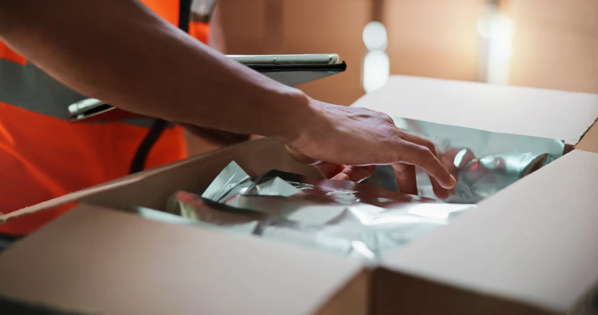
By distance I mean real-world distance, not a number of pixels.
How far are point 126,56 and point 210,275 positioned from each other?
0.66 ft

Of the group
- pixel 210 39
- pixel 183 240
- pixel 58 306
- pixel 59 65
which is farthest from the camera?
pixel 210 39

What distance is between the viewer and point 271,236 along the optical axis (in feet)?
1.30

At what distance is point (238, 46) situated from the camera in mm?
1345

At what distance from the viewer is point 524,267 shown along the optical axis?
1.02 feet

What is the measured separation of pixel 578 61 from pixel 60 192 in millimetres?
966

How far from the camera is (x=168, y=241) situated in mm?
356

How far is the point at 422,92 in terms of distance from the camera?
0.81m

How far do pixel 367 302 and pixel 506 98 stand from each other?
551 millimetres

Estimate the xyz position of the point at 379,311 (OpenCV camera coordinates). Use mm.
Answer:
(51, 97, 328)

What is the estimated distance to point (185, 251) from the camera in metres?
0.34

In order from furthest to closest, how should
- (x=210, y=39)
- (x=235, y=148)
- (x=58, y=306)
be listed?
(x=210, y=39), (x=235, y=148), (x=58, y=306)

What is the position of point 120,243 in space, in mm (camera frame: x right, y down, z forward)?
(-123, 60, 357)

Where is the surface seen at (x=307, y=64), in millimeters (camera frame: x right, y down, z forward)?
(11, -113, 625)

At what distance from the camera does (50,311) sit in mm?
300

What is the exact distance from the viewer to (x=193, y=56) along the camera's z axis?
17.4 inches

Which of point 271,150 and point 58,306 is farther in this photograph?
point 271,150

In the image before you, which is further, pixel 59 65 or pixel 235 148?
pixel 235 148

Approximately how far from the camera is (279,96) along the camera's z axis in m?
0.48

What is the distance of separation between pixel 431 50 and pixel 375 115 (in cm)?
60

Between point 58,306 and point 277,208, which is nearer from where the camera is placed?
point 58,306

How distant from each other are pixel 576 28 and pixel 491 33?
0.50ft

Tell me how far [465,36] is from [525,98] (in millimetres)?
355
